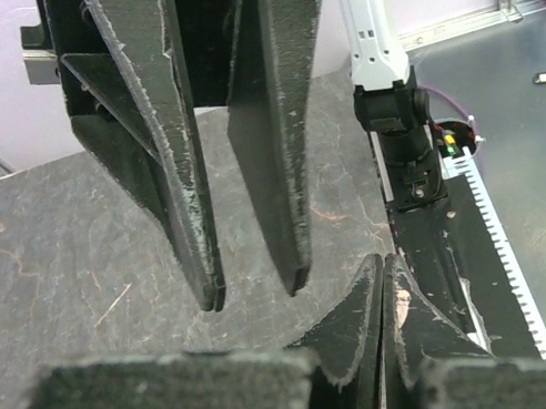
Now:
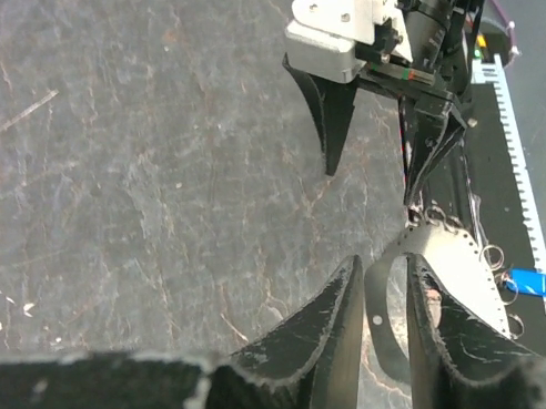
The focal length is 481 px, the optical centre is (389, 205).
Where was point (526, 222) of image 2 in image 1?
[514, 290]
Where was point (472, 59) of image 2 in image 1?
[443, 157]
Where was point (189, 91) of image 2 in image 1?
[223, 255]
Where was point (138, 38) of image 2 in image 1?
hidden
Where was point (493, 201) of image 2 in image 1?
[481, 279]
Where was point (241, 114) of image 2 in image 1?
[264, 262]
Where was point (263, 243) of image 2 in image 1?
hidden
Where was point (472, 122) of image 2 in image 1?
[450, 214]
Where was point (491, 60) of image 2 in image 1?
[461, 153]
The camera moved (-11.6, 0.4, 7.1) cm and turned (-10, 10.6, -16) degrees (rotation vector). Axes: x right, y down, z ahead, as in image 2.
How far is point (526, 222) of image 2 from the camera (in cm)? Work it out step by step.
In image 1: (514, 290)
Lens distortion: small
With the camera's turn undone = (514, 290) rotated by (10, -10.6, 16) degrees = (406, 222)
Disparity in x = 406 − 526 = -120 px
Pixels from centre = 406 − 389 = 17 px
Depth = (focal length × move right − pixels from centre × move ahead) / disparity = (481 × (-11.6) − 17 × 7.1) / (-120) = (-5579.6 − 120.7) / (-120) = -5700.3 / (-120) = 47.5 cm
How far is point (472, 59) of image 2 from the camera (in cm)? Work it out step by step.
In image 1: (443, 157)
Lens distortion: small
With the camera's turn undone = (443, 157) rotated by (10, -10.6, 16) degrees = (378, 76)
Disparity in x = 378 − 472 = -94 px
Pixels from centre = 378 − 389 = -11 px
Depth = (focal length × move right − pixels from centre × move ahead) / disparity = (481 × (-11.6) − (-11) × 7.1) / (-94) = (-5579.6 − (-78.1)) / (-94) = -5501.5 / (-94) = 58.5 cm
